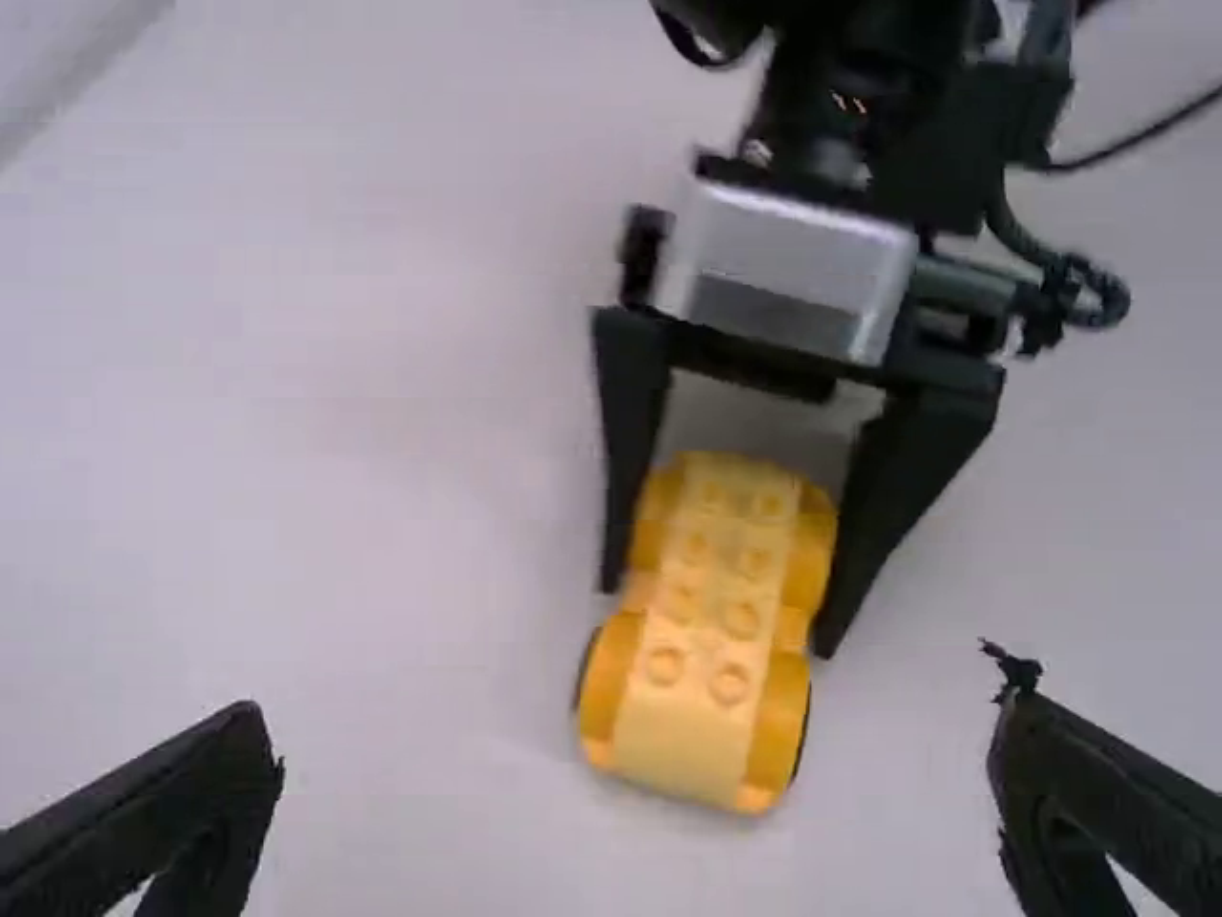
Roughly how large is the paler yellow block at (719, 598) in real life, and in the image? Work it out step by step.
Physical size ≈ 9.6 cm
Opposite edges: (671, 793), (753, 463)
Apparent size = √((753 - 671)² + (793 - 463)²) = 340 px
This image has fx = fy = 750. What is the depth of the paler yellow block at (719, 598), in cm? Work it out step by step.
Distance from the camera = focal length · physical size / apparent size = 750 · 9.6 / 340 = 21.2 cm
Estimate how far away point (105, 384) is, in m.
0.32
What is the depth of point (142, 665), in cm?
24.9
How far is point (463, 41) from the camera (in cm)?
45.2
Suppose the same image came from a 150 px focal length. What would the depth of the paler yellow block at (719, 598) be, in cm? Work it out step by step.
Distance from the camera = focal length · physical size / apparent size = 150 · 9.6 / 340 = 4.2 cm
